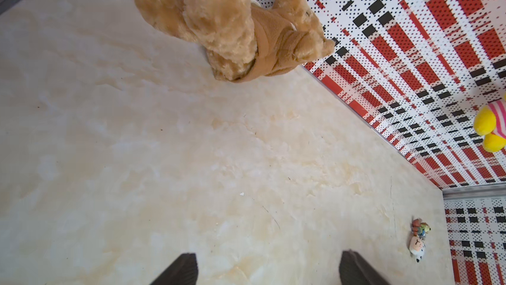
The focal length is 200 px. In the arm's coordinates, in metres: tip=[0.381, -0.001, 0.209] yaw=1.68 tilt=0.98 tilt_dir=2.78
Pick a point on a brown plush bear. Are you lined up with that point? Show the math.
Brown plush bear: pixel (226, 27)
Spot straight below the gripper: (179, 243)
Gap right in the image: about -0.015 m (as if seen from straight overhead; perspective puts the point's pixel right of the landing spot)
Gap up in the image: about 0.184 m
Image right, in the arm's axes = (cos(yaw), sin(yaw)) = (cos(1.68), sin(1.68)) = (-0.109, 0.994)
Image up, in the arm's axes = (-sin(yaw), cos(yaw)) = (-0.994, -0.109)
Move = gap right * image right + gap up * image up = -0.015 * (-0.109, 0.994) + 0.184 * (-0.994, -0.109) = (-0.181, -0.035) m
Goal = tip + move = (0.381, -0.001) + (-0.181, -0.035) = (0.200, -0.036) m
Length of the move = sqrt((-0.181)^2 + (-0.035)^2) = 0.184 m
Lined up (within 0.02 m)? 0.184 >= 0.02, so no
